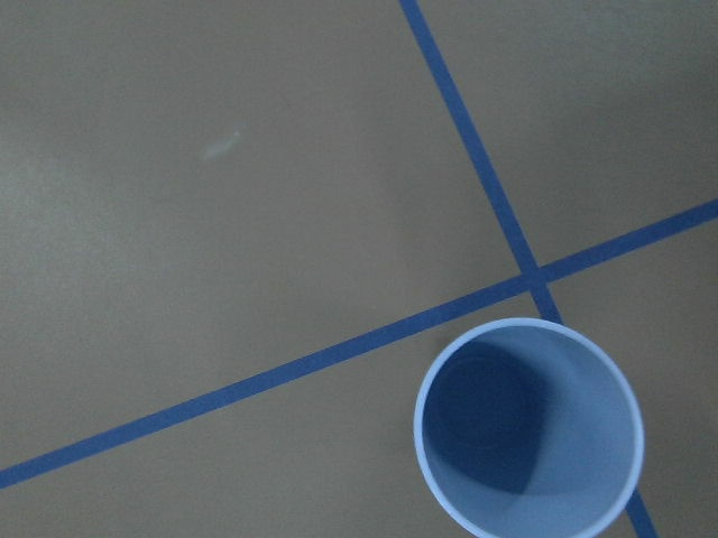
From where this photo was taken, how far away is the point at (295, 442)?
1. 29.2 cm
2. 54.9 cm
1
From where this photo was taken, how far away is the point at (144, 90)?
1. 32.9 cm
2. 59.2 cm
1
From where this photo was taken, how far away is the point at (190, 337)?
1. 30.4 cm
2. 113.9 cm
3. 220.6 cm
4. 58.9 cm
1
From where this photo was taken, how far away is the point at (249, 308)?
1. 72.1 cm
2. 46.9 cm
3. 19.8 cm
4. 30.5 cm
4
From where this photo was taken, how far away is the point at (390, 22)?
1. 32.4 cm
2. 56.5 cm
1
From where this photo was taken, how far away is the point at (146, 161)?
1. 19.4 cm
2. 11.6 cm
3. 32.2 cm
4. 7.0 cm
3
